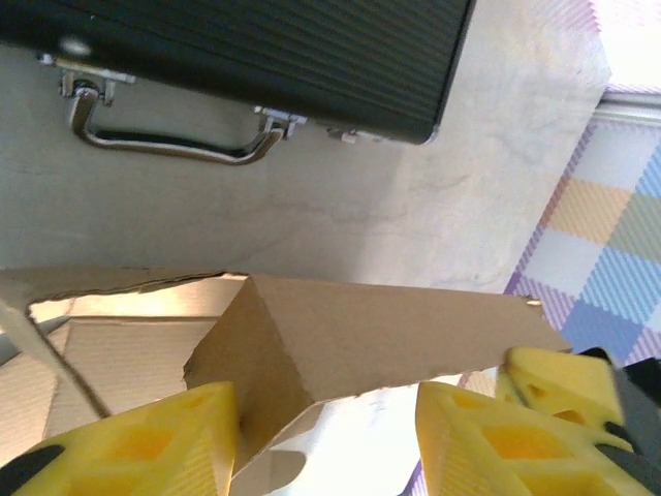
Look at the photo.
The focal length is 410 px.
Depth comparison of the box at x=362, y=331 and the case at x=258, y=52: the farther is the case.
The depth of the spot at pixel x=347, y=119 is 8 inches.
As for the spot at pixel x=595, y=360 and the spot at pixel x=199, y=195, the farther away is the spot at pixel x=199, y=195.
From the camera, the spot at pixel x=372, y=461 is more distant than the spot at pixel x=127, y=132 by 13 inches.
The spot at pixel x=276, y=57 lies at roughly 7 inches from the camera.
